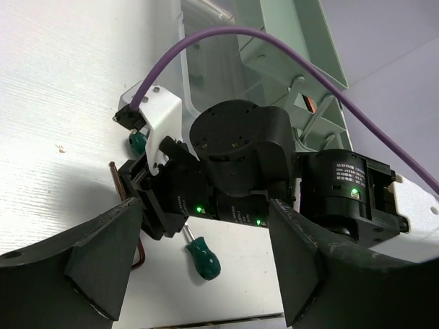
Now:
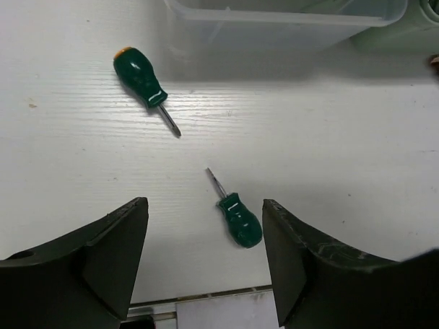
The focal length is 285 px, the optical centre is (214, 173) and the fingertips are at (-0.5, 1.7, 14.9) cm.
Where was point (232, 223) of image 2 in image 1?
[198, 259]
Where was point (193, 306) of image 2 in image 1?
out of view
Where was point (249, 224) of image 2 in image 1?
[212, 261]
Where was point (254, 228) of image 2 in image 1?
[215, 264]
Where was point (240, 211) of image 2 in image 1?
[205, 250]
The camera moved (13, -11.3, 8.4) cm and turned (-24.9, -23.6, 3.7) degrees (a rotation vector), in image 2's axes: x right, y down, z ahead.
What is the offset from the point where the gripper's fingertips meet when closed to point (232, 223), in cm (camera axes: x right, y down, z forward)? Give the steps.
Same point in image 1: (198, 259)
Lens distortion: small
Without the rotation = (198, 259) rotated by (24.9, 23.6, -3.7) degrees = (322, 129)
Shift in y = 129 - 223 = -94 px
Pixels from centre = 129 - 173 = -44 px
Depth = (focal length × move down - pixels from centre × move ahead) / shift = (285 × (-11.3) - (-44) × 8.4) / (-94) = (-3220.5 - (-369.6)) / (-94) = -2850.9 / (-94) = 30.3 cm
Right of the camera = (x - centre x) × depth / focal length = (232 - 214) × 30.3 / 285 = 1.9 cm
Down from the camera = (y - centre y) × depth / focal length = (223 - 173) × 30.3 / 285 = 5.3 cm
From the fingertips = (right, down, depth) - fingertips = (1.9, 5.3, 30.3) - (-0.5, 1.7, 14.9) = (2.4, 3.6, 15.4) cm
Between the fingers? no
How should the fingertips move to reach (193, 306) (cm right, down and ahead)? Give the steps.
Same point in image 1: out of view, so can't triangulate
Depth by eye ≈ 31.2 cm
Right of the camera ≈ -2.2 cm
Down from the camera ≈ 14.7 cm
From the fingertips = (right, down, depth) - fingertips = (-2.2, 14.7, 31.2) - (-0.5, 1.7, 14.9) = (-1.7, 13.0, 16.3) cm
Between the fingers? no
